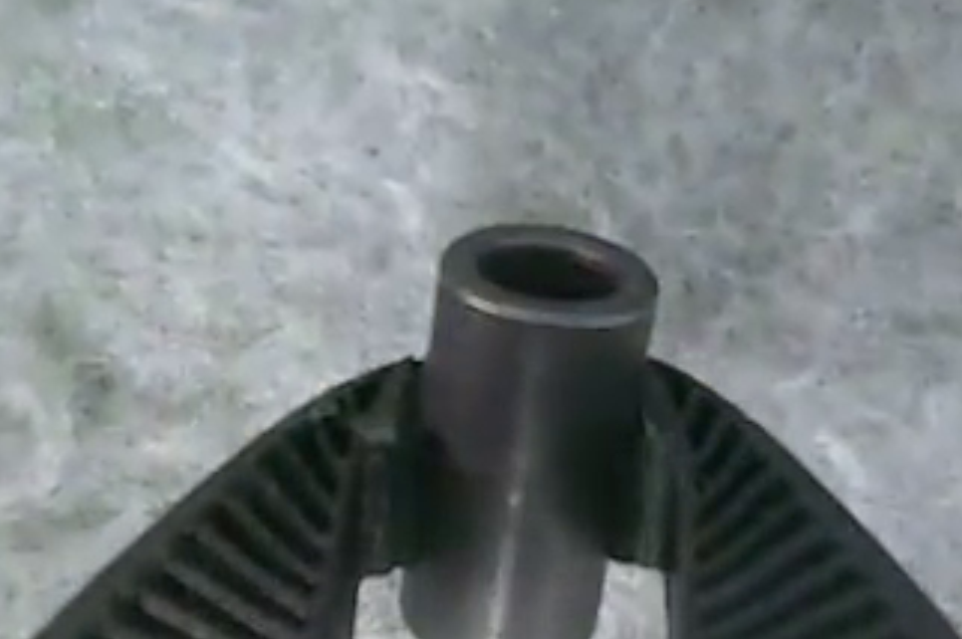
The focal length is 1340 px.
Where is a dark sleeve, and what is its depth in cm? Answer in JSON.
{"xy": [530, 470], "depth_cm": 11.4}
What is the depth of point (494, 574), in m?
0.12
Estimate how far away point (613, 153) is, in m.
0.14
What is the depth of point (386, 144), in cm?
14.3
